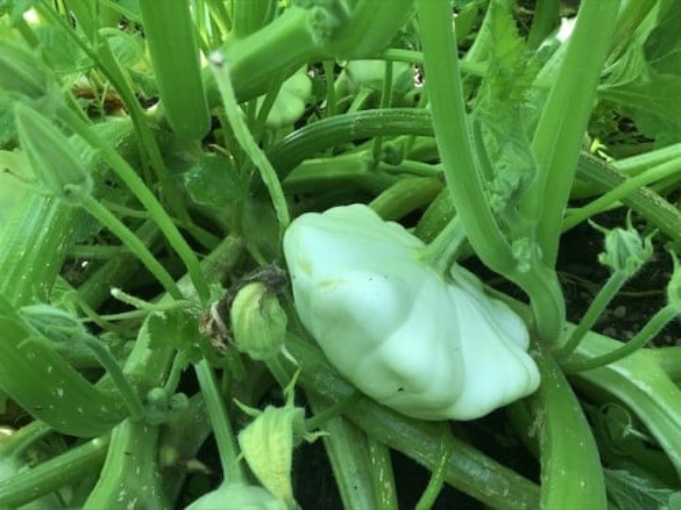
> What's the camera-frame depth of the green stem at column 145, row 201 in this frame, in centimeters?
About 73.6 centimeters
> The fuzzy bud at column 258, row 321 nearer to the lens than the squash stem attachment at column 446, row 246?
Yes
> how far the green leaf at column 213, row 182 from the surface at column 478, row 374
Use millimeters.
About 186 millimeters
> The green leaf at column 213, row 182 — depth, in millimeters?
About 861 millimeters
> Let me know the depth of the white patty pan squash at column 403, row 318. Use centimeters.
About 77.1 centimeters
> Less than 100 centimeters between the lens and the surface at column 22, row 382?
Yes
